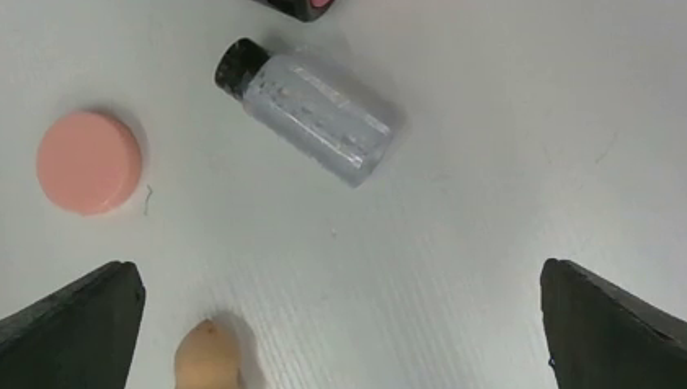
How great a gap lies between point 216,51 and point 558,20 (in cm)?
18.0

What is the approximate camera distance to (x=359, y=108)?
0.342 metres

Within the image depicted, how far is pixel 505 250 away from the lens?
1.159 feet

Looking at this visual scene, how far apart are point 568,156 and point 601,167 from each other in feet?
0.054

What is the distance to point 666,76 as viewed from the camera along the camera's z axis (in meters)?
0.342

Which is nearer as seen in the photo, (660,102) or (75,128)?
(660,102)

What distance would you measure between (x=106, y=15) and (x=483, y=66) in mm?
210

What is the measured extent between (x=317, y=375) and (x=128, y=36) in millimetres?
212

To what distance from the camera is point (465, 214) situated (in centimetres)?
35.7

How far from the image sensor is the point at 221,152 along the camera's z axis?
1.249 feet

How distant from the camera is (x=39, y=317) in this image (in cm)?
10.7

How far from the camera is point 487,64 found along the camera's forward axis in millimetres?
357

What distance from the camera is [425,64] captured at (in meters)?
0.363

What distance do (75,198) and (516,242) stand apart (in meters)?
0.233

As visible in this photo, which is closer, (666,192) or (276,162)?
(666,192)

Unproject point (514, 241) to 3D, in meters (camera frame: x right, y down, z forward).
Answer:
(0.086, 0.023, 0.353)

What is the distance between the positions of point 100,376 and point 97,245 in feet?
0.926

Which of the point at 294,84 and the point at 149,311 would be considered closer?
the point at 294,84

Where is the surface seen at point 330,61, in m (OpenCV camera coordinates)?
(-0.007, -0.070, 0.371)

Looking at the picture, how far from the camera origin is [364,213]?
36.6 cm

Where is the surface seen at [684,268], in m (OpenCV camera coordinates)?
(0.165, 0.036, 0.339)
